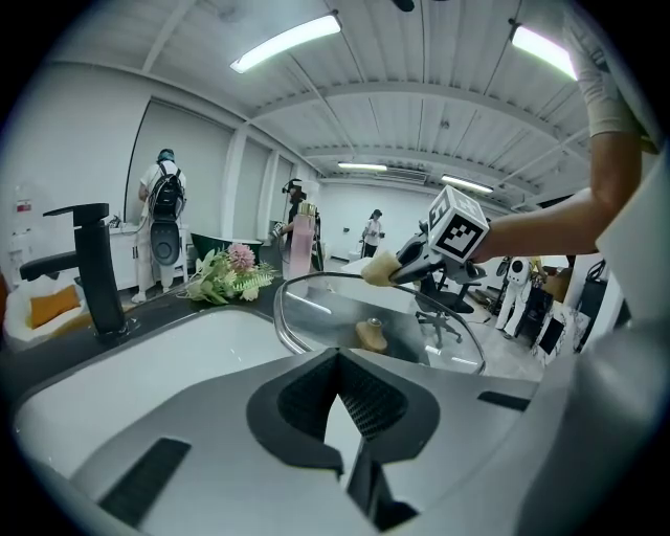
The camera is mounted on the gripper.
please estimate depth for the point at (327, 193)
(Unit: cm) 476.6 centimetres.
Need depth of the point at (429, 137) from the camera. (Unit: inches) 80.0 inches.
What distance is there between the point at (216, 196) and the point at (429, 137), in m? 3.875 metres.
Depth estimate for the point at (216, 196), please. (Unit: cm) 224.5 centimetres.
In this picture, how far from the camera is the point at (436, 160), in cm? 244.6 centimetres.
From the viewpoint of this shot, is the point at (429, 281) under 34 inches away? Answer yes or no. No.
